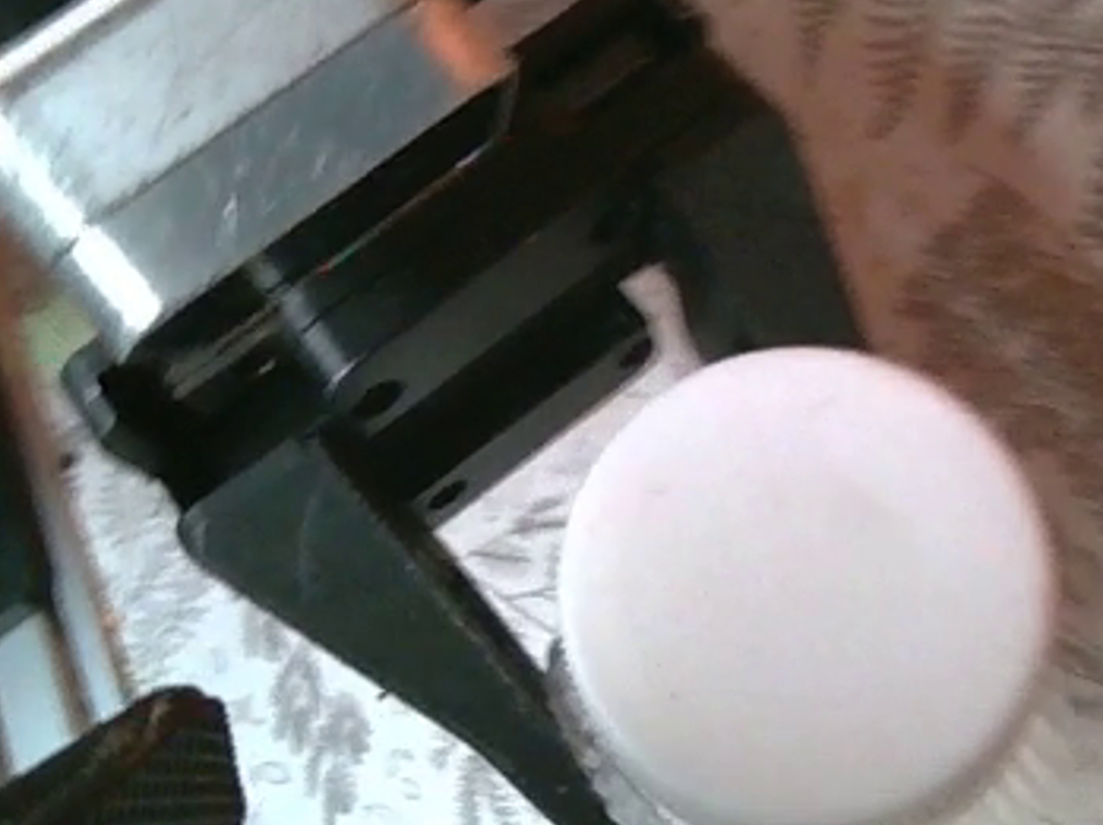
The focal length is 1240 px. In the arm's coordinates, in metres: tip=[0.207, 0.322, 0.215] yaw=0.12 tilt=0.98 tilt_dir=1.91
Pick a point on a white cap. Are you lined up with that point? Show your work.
White cap: pixel (807, 580)
Where the gripper would land, going straight down: (700, 736)
Offset right in the picture ≈ 0.010 m
Offset up in the picture ≈ 0.010 m
Picture right, in the arm's axes = (cos(yaw), sin(yaw)) = (cos(0.12), sin(0.12)) = (0.993, 0.120)
Picture up, in the arm's axes = (-sin(yaw), cos(yaw)) = (-0.120, 0.993)
Move = offset right × picture right + offset up × picture up = 0.010 × (0.993, 0.120) + 0.010 × (-0.120, 0.993) = (0.009, 0.011) m
Target = tip + move = (0.207, 0.322) + (0.009, 0.011) = (0.216, 0.333) m
Length of the move = √(0.009² + 0.011²) = 0.014 m
Lined up (within 0.02 m)? 0.014 < 0.02, so yes
